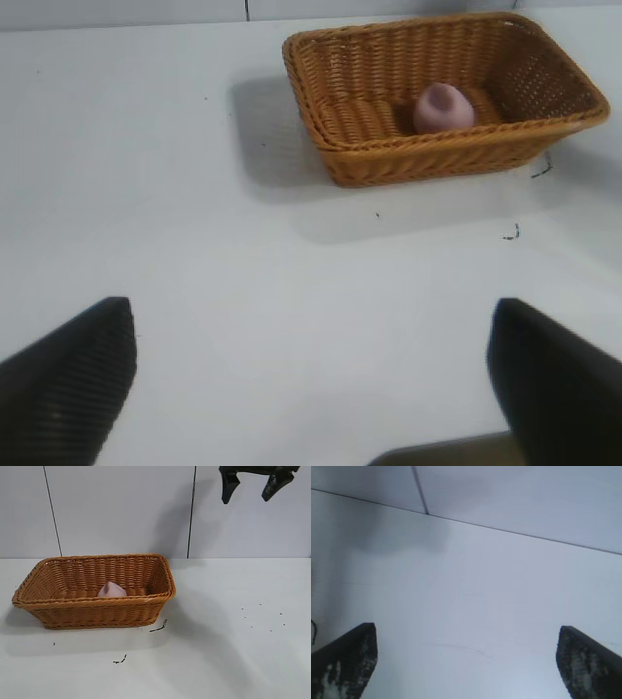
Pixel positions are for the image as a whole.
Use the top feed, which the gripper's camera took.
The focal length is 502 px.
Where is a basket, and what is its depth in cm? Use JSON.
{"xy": [437, 148], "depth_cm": 40.5}
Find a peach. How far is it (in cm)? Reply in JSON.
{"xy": [443, 106], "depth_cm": 47.6}
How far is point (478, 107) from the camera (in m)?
0.541
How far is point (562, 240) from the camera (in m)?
0.441
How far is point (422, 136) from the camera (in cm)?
40.3
